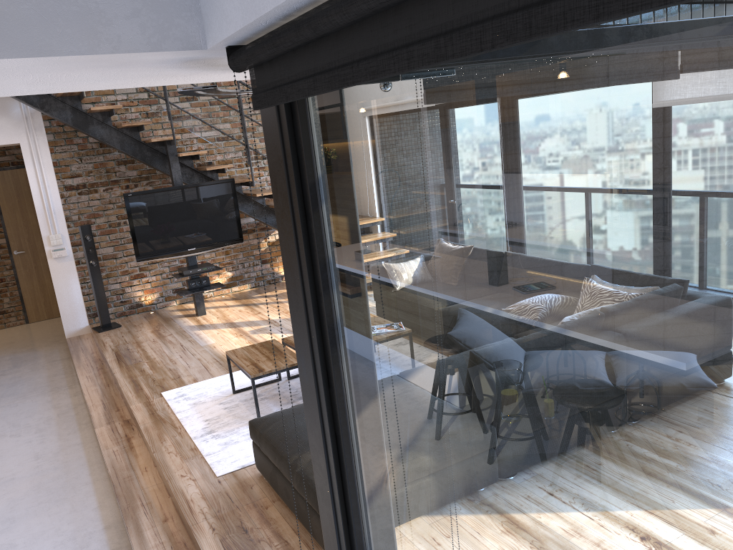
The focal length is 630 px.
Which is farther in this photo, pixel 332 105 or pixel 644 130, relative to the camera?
pixel 332 105

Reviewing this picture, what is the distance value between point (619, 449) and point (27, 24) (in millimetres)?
1115

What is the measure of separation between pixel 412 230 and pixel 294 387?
4055 mm

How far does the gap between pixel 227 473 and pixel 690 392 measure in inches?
137

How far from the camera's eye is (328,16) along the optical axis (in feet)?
2.72

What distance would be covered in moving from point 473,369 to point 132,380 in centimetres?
510

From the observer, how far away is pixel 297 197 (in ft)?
4.35

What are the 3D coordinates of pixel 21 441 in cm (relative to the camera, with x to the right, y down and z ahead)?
(-273, 124, 502)

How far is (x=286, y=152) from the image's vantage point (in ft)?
4.34

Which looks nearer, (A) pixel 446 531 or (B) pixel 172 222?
(A) pixel 446 531

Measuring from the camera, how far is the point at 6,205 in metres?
8.48

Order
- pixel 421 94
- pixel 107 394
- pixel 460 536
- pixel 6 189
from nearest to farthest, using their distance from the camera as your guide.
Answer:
pixel 421 94 → pixel 460 536 → pixel 107 394 → pixel 6 189

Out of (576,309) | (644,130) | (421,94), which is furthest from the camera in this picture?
(421,94)

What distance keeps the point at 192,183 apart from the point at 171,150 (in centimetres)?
58

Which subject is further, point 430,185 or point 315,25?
point 430,185

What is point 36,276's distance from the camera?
28.8 feet

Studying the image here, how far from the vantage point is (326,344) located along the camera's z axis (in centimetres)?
140

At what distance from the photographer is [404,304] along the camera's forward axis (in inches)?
43.1

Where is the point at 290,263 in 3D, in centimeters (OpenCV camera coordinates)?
(-17, -5, 143)

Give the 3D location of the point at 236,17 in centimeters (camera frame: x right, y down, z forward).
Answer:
(-21, -44, 104)

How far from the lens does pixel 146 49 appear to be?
1160mm

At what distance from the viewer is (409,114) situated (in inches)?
37.7

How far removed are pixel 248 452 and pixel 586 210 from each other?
11.8ft
